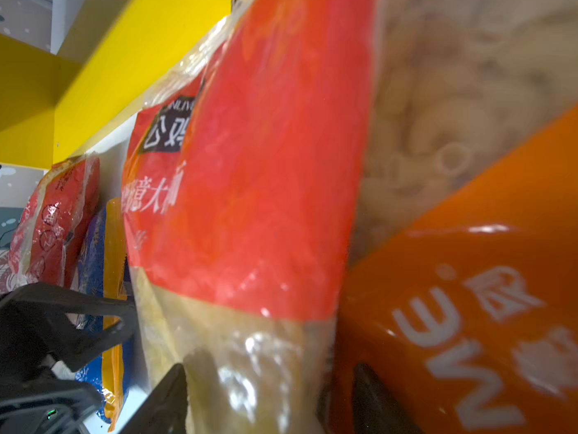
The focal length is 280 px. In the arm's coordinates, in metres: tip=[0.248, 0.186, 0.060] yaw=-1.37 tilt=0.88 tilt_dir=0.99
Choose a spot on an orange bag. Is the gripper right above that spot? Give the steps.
Orange bag: at (501, 313)
Where the gripper would land: (272, 377)
Error right in the image ≈ 0.062 m
Error up in the image ≈ 0.026 m
Image right, in the arm's axes = (cos(yaw), sin(yaw)) = (cos(-1.37), sin(-1.37)) = (0.199, -0.980)
Image up, in the arm's axes = (-sin(yaw), cos(yaw)) = (0.980, 0.199)
Move = error right × image right + error up × image up = 0.062 × (0.199, -0.980) + 0.026 × (0.980, 0.199) = (0.038, -0.056) m
Goal = tip + move = (0.248, 0.186) + (0.038, -0.056) = (0.286, 0.130) m
Distance to move = √(0.038² + (-0.056)²) = 0.068 m
Lined up (within 0.02 m)? 0.068 ≥ 0.02, so no
